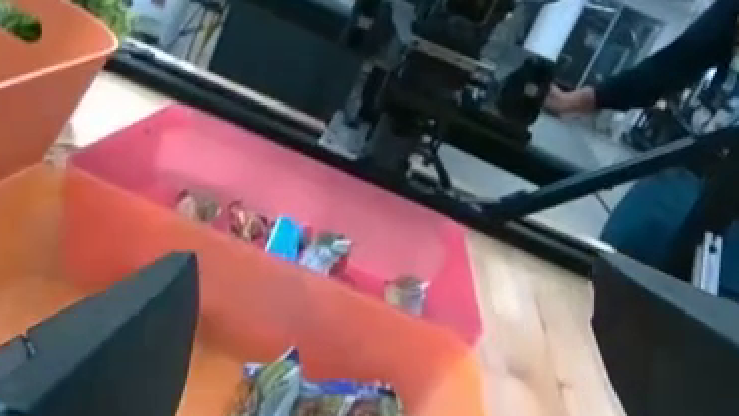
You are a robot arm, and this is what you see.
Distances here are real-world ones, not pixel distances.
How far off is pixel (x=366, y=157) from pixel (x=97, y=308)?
Roughly 26.3in.
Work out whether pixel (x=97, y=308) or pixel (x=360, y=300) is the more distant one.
Pixel (x=360, y=300).
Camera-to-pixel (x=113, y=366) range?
Roughly 2.9in.
